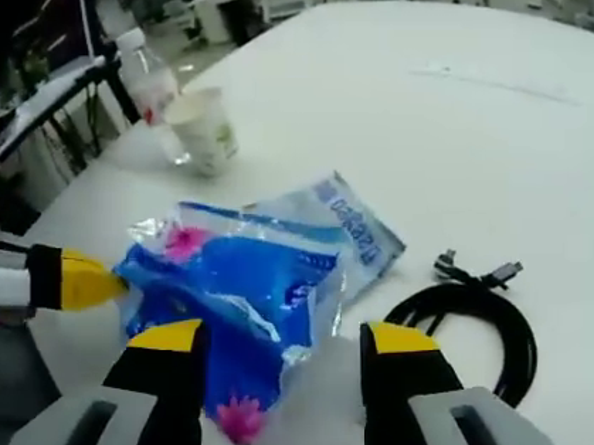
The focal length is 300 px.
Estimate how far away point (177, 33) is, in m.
3.686
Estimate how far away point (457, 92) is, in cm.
33.7
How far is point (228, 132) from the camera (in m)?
0.313
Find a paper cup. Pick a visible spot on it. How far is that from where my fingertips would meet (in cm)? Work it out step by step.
Where the fingertips would meet: pixel (300, 304), depth ≈ 12.8 cm
Paper cup: pixel (194, 115), depth ≈ 28.4 cm
Ahead = object depth − fingertip depth = 28.4 − 12.8 = 15.6 cm
Right of the fingertips ≈ -9.1 cm
Down from the fingertips ≈ -12.1 cm
Distance = √(ahead² + right² + down²) = √(15.6² + (-9.1)² + (-12.1)²) = 21.7 cm
